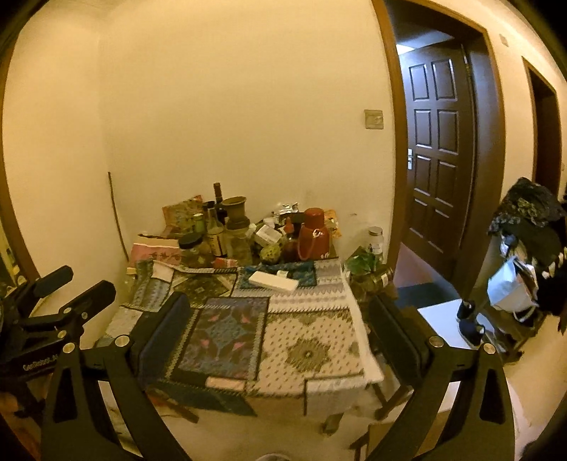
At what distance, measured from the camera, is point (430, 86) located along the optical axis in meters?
1.083

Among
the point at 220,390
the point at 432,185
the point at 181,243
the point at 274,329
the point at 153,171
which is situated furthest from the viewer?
the point at 432,185

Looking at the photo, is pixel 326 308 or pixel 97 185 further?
pixel 97 185

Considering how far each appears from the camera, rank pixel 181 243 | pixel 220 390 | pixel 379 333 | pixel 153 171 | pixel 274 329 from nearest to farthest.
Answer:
pixel 379 333
pixel 220 390
pixel 274 329
pixel 181 243
pixel 153 171

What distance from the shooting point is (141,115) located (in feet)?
2.617

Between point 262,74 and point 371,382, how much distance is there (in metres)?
1.066

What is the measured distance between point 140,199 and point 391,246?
4.437 feet

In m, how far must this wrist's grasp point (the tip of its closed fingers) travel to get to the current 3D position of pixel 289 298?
0.501

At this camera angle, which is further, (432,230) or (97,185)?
(432,230)

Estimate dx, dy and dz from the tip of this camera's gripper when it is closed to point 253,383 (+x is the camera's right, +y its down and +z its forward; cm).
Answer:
(-5.1, 27.4, 24.4)

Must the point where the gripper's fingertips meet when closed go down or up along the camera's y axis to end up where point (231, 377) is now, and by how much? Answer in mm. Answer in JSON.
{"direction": "down", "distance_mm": 273}

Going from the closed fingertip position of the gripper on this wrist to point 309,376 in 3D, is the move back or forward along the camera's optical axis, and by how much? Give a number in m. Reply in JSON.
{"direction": "forward", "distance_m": 0.245}

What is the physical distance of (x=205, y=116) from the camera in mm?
811

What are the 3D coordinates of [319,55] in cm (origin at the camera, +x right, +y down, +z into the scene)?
(17.3, -74.2, 66.5)

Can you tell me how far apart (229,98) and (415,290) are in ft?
5.769

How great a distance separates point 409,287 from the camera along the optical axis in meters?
1.458

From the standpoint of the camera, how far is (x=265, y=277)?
68.3cm

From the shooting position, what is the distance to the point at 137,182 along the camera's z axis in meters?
0.953

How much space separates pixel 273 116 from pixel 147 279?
0.805 m

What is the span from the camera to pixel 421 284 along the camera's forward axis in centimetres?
145.5

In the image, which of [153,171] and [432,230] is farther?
[432,230]

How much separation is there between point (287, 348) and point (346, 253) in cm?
71.4

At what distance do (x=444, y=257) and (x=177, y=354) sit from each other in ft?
6.324

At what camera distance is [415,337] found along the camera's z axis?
0.070 m

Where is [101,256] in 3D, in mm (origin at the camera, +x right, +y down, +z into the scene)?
(-961, 119, 894)

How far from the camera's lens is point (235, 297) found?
0.634m

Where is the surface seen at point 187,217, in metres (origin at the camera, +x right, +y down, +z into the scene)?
(-0.439, -0.080, 0.999)
